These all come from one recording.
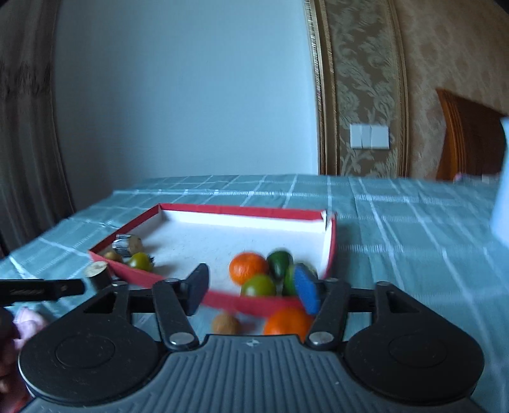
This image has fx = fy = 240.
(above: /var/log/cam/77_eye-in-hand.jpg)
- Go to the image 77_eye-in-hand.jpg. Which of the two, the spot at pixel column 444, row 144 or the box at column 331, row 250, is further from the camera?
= spot at pixel column 444, row 144
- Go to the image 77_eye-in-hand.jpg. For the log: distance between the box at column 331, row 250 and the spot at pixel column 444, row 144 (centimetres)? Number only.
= 103.2
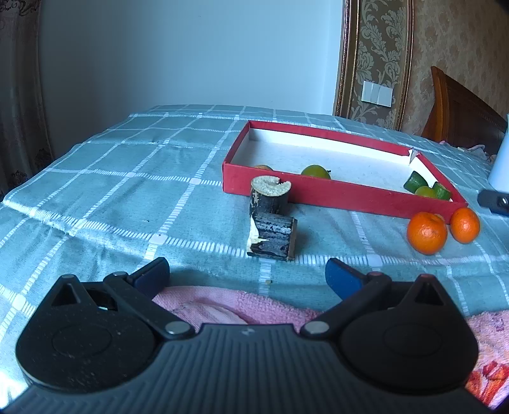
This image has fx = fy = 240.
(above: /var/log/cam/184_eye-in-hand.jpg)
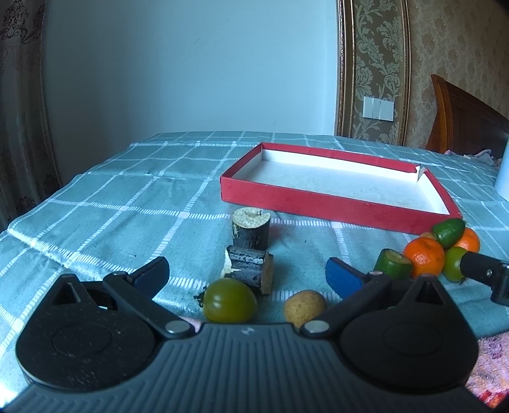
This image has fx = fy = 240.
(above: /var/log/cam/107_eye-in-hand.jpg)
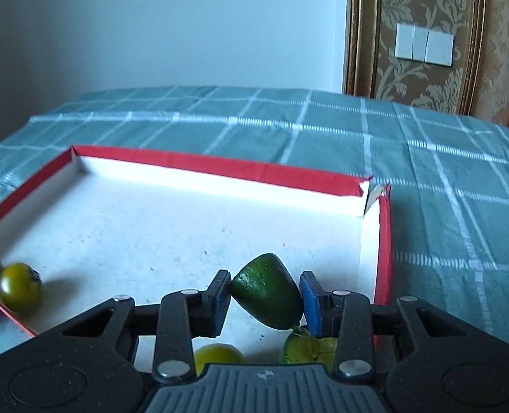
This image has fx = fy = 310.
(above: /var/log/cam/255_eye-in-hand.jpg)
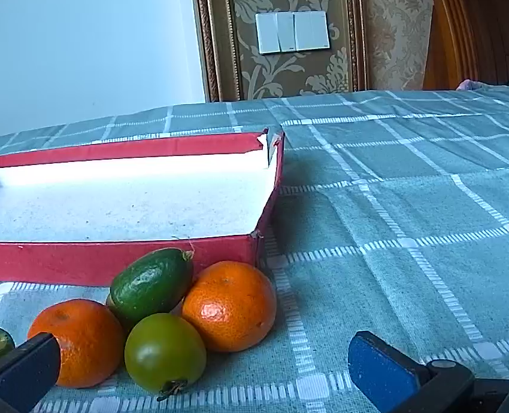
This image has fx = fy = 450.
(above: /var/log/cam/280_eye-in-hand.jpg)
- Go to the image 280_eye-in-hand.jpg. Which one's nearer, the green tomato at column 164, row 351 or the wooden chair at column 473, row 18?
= green tomato
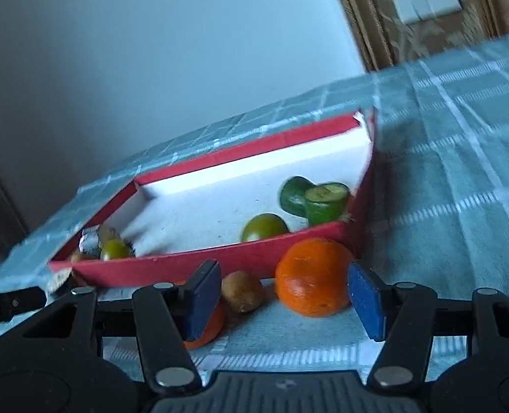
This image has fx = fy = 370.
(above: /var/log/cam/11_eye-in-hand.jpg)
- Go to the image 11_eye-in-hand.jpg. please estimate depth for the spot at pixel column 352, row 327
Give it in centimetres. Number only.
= 18.0
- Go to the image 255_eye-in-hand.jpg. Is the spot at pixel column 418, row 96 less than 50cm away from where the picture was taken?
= no
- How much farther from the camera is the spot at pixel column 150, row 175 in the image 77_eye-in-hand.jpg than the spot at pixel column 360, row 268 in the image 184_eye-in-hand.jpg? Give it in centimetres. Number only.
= 81.3
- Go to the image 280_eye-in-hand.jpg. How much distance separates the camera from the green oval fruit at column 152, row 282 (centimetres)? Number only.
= 19.6
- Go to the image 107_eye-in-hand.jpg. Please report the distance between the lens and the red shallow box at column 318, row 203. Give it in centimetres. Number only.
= 26.2
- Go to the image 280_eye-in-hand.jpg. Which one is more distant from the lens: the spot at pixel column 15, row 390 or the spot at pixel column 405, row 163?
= spot at pixel column 405, row 163
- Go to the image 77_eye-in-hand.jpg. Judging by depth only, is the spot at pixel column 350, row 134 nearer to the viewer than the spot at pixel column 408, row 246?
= no
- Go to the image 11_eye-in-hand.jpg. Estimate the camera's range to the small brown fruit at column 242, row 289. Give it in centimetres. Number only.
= 22.0
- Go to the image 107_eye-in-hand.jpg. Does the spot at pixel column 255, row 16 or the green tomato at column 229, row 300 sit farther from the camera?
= spot at pixel column 255, row 16
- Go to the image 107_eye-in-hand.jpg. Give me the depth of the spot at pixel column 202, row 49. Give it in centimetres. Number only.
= 74.8
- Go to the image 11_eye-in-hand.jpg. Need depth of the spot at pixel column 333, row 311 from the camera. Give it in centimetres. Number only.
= 18.8
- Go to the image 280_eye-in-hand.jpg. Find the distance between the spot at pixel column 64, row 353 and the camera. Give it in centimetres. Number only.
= 17.4
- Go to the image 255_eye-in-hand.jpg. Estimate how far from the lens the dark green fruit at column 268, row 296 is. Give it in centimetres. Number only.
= 12.3
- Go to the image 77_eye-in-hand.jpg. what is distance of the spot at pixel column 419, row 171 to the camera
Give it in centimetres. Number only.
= 91.5
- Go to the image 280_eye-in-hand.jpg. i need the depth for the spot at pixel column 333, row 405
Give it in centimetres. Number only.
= 17.3
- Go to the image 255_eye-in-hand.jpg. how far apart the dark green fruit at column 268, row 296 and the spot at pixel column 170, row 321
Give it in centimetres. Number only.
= 5.5
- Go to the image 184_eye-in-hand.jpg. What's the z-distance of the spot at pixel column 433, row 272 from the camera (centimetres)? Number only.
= 16.3
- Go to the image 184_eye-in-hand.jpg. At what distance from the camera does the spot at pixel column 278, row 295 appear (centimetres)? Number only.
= 15.0
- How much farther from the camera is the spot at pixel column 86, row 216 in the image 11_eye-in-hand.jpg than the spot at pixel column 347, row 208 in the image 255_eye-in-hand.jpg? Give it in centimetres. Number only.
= 34.2
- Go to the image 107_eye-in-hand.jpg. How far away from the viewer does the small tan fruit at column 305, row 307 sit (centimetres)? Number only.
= 13.8
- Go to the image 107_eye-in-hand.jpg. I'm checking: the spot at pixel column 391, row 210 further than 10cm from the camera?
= yes
